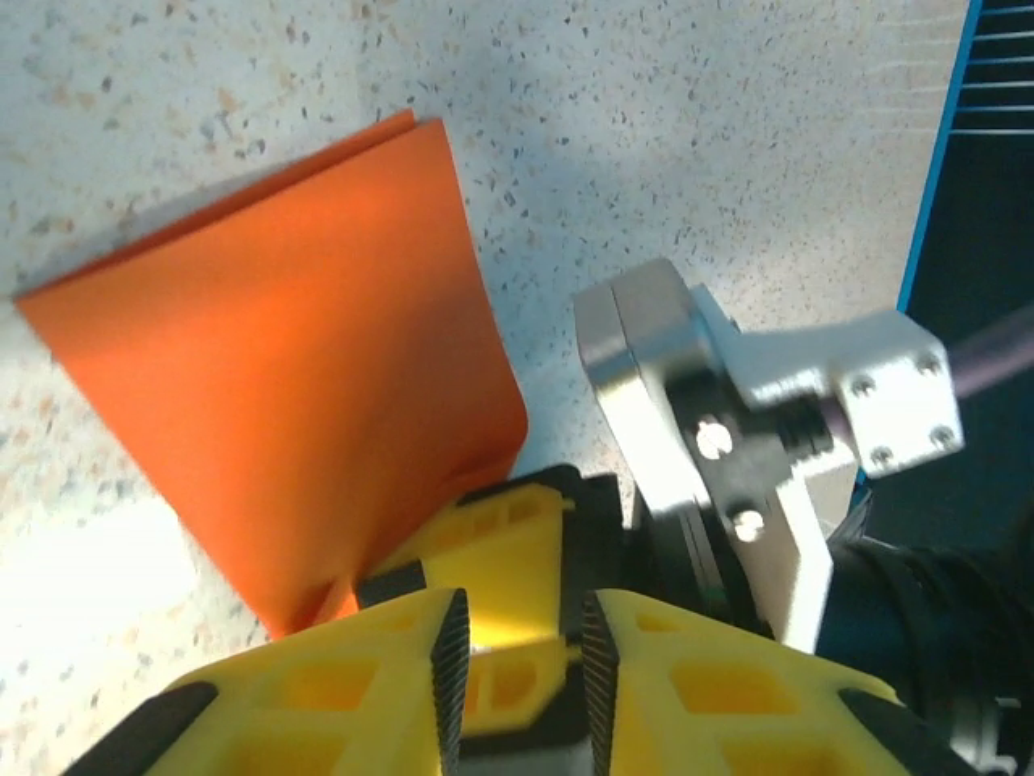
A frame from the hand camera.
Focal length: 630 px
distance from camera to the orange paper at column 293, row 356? 14.4 centimetres
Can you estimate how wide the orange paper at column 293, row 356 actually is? 9.7 centimetres
